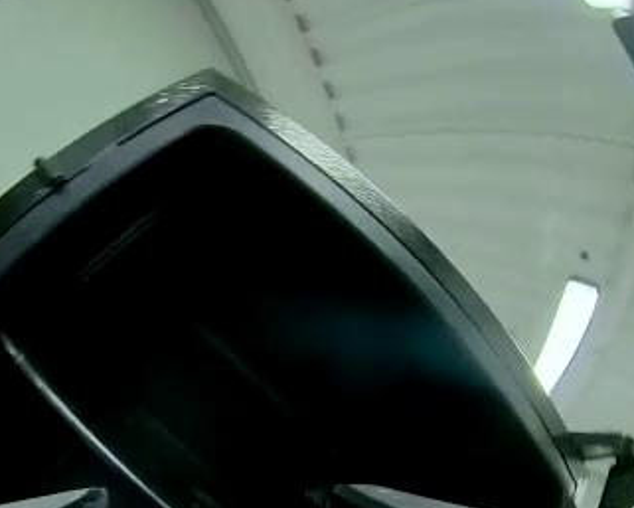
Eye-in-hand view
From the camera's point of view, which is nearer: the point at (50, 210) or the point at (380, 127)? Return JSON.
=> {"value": "point at (50, 210)"}
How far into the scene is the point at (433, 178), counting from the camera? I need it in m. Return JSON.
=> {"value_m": 2.05}
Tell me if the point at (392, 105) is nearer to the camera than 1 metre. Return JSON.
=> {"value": false}
